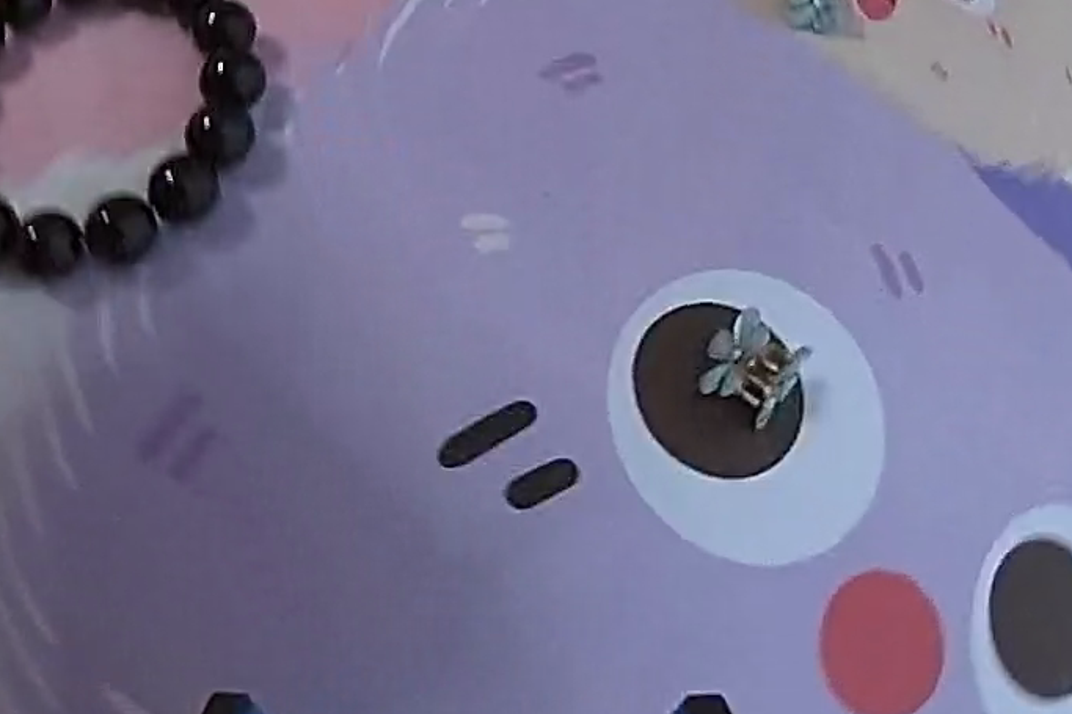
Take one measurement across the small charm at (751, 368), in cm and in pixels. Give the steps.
True size: about 2.1 cm
Opposite edges: (711, 338), (788, 397)
Apparent size = sqrt((788 - 711)^2 + (397 - 338)^2) = 97 px
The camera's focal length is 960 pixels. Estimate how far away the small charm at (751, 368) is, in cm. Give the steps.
Depth = focal length * true size / apparent size = 960 * 2.1 / 97 = 20.8 cm
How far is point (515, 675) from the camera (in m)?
0.174
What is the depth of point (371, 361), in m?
0.186
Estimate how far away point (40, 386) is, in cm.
17.4
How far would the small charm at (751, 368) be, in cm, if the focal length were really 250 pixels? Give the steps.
Depth = focal length * true size / apparent size = 250 * 2.1 / 97 = 5.4 cm
